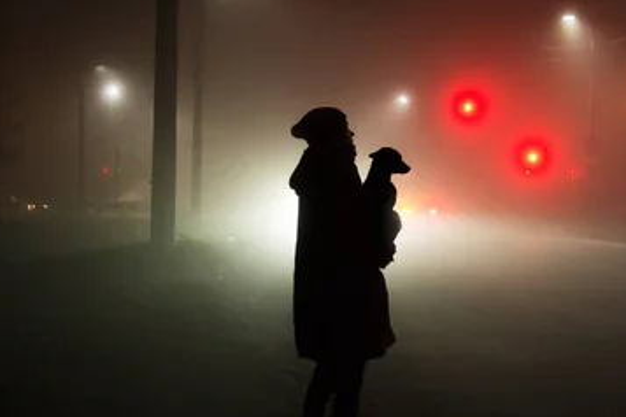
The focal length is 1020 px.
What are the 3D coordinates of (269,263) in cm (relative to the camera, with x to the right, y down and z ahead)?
(-92, 116, 2148)

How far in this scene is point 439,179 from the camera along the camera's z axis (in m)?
76.6

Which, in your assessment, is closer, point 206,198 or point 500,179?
point 206,198

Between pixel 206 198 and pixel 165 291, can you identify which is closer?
pixel 165 291

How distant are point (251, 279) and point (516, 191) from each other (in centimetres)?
5028

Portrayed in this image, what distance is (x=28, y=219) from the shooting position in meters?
36.8

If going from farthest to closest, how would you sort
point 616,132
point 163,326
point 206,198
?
point 616,132 > point 206,198 > point 163,326

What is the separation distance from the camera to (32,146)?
75.2 meters

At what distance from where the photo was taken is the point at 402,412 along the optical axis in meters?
7.68

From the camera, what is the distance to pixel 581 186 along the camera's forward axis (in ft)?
146

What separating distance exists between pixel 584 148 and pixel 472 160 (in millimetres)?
44364

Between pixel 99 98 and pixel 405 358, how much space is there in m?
69.7

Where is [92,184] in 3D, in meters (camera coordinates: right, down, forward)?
(-14.17, -1.50, 66.75)

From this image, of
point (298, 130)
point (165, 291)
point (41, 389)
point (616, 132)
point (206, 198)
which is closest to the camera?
point (298, 130)

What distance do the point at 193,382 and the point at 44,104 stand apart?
6779 centimetres

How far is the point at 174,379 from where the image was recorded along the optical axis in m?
8.71

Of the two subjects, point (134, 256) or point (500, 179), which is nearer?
point (134, 256)

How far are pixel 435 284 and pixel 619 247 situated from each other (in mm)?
11814

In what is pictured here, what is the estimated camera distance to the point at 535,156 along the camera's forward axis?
25.5m

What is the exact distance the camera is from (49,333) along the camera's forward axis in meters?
10.7

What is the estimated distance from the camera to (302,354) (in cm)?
513

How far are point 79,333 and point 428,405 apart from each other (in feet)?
14.1

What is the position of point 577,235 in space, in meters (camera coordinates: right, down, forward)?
(8.95, 0.91, 33.88)
